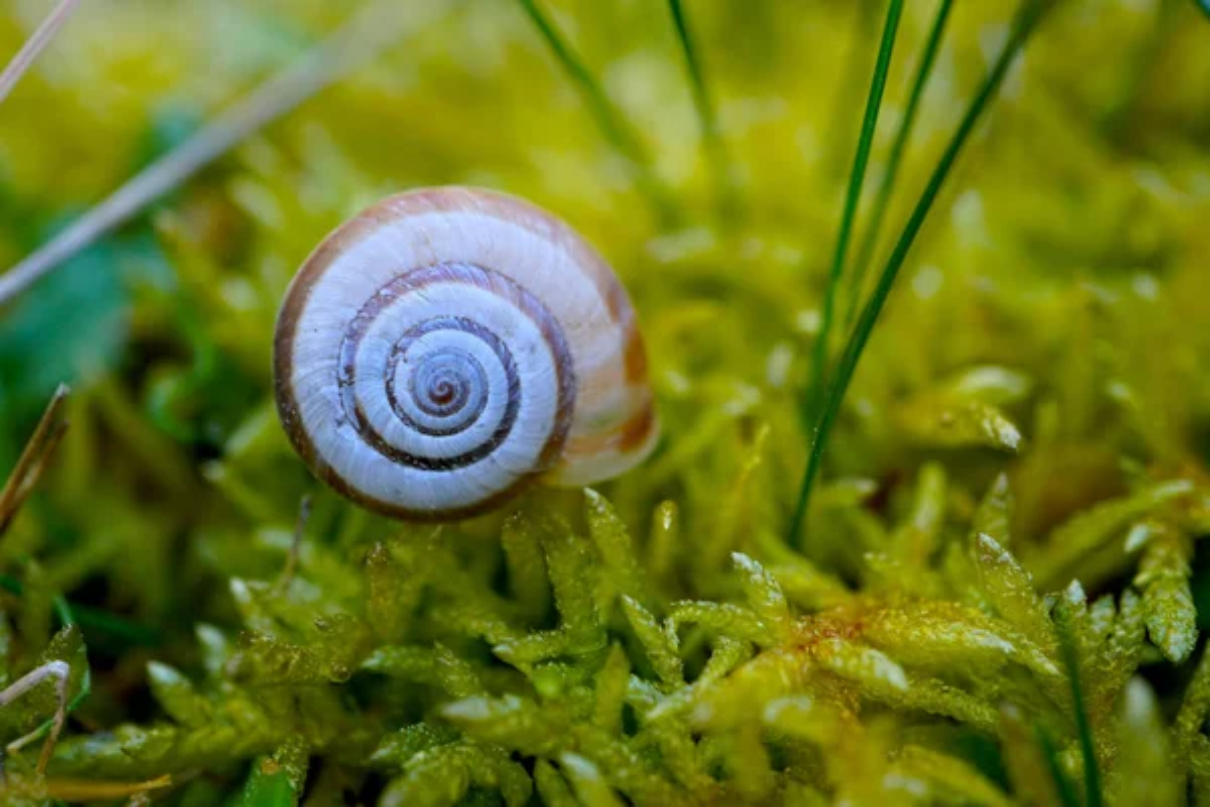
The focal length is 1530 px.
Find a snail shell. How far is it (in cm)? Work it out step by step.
Pixel: (460, 358)
Edges: (275, 341), (646, 370)
Apparent span = sqrt((646 - 275)**2 + (370 - 341)**2) = 372 px
Physical span ~ 1.4 cm
Depth = focal length * physical span / apparent span = 1530 * 1.4 / 372 = 5.8 cm
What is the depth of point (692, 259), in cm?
7.1
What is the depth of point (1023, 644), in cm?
5.5
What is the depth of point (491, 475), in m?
0.058
